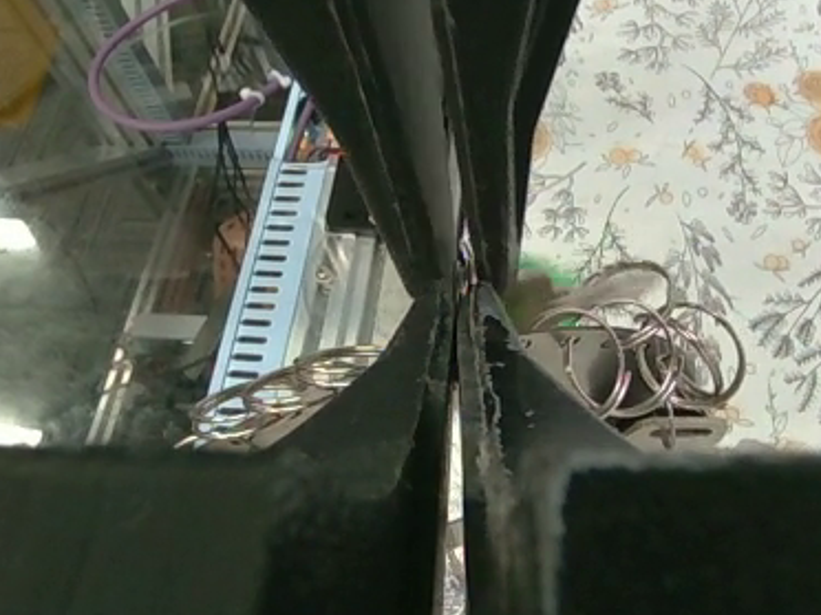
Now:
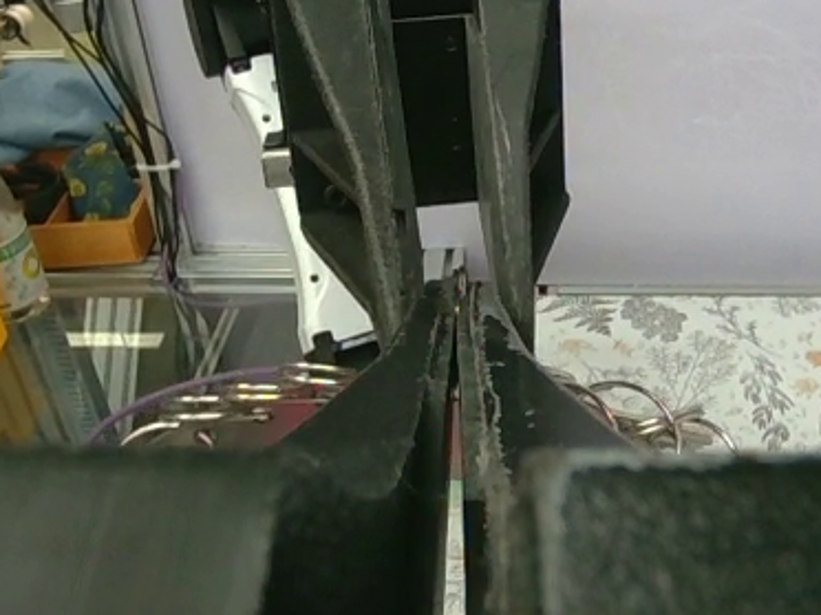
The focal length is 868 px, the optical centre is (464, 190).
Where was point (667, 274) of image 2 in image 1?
out of view
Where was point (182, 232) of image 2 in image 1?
out of view
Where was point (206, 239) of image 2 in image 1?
out of view
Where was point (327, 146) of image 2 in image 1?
moved
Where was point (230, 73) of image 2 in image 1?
out of view
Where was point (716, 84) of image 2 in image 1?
out of view
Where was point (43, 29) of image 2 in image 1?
out of view
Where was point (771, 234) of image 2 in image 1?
out of view
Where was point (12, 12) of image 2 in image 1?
out of view
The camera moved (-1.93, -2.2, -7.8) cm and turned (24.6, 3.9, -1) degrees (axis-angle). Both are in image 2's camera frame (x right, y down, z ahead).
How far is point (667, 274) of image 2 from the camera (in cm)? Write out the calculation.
In image 1: out of view, so can't triangulate
Estimated depth ~ 88.7 cm
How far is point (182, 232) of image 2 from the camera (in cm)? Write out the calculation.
In image 1: out of view, so can't triangulate
Estimated depth ~ 88.3 cm
